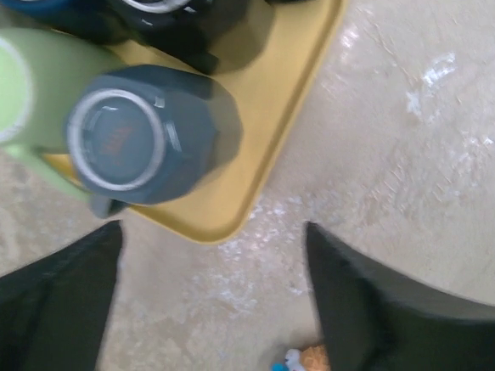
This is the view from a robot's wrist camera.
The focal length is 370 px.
Sweeping your eyes across from the right edge, would the green mug be seen before or after the midpoint?
=> after
To blur out the green mug for privacy, which half of the image can stay sharp, right or left?
=> right
